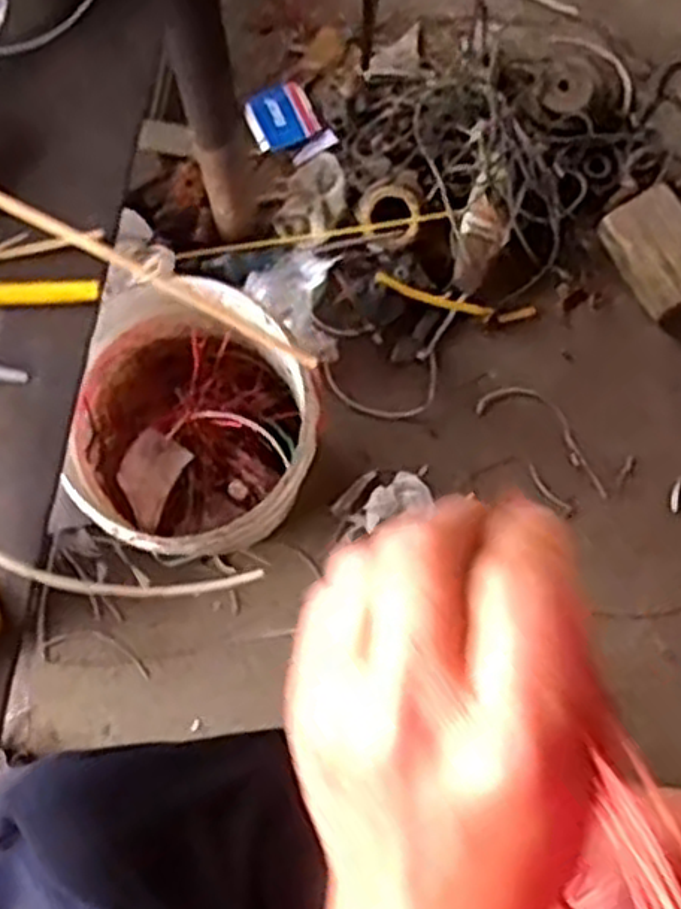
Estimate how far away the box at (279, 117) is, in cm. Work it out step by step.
Endpoints: (265, 88), (295, 149)
Physical size ≈ 7.8 cm
Size in pixels = √((295 − 265)² + (149 − 88)²) = 68 px
Focal length ≈ 970 px
Distance from the camera = focal length × physical size / size in pixels = 970 × 7.8 / 68 = 111.3 cm
